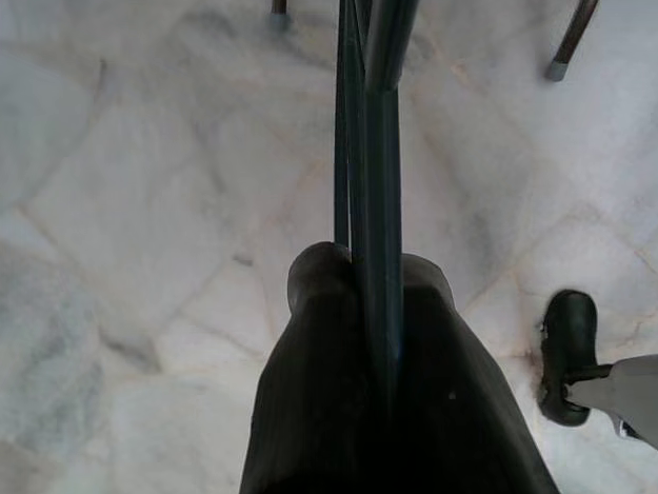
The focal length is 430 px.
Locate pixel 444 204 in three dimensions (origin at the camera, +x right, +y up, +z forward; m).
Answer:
(0.174, 0.063, 0.640)

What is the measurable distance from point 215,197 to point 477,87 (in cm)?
43.6

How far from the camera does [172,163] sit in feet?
2.27

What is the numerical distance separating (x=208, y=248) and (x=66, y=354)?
0.32m

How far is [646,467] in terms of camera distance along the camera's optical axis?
0.62 m

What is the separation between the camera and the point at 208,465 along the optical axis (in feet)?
2.32

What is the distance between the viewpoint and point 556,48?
61.2cm

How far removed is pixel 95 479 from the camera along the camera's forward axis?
0.73 metres

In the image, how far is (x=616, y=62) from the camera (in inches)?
23.82

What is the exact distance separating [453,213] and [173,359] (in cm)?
50.8

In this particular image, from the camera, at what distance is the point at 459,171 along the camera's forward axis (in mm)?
635

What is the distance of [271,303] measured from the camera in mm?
683

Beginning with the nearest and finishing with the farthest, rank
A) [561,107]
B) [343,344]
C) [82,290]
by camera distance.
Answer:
[343,344] < [561,107] < [82,290]

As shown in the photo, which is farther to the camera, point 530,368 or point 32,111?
point 32,111

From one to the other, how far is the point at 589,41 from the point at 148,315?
2.613 feet

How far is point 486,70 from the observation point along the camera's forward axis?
2.053 ft

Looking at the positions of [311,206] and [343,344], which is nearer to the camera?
[343,344]

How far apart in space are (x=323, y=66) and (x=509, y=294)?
0.45m

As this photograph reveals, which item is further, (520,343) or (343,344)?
(520,343)

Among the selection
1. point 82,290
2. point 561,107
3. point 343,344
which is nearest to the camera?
point 343,344

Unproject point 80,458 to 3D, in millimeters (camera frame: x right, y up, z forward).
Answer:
(-428, -365, 734)

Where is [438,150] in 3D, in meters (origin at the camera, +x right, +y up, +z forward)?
(0.164, 0.145, 0.638)

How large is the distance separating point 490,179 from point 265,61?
390 mm
